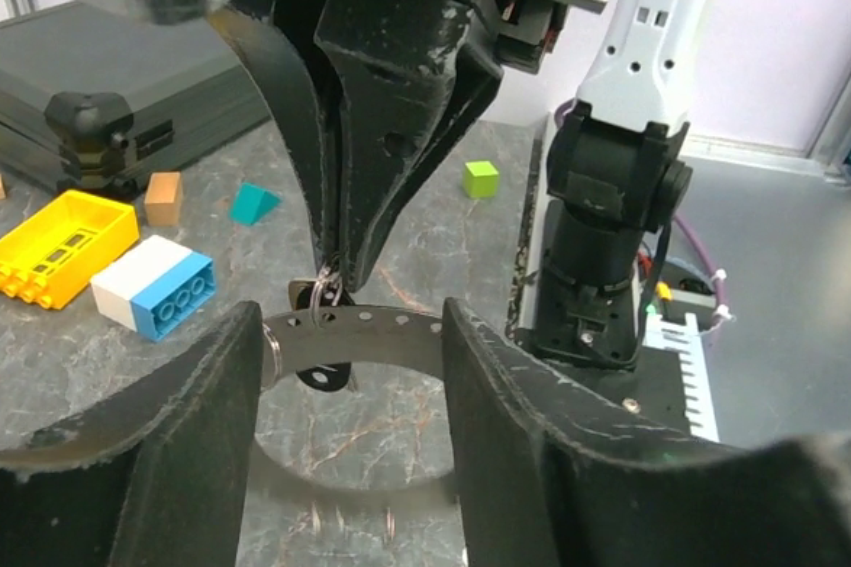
> Distance from the end of the fingers to the strip seen at (373, 329), please. Reply in plain English.
It's 0.049 m.
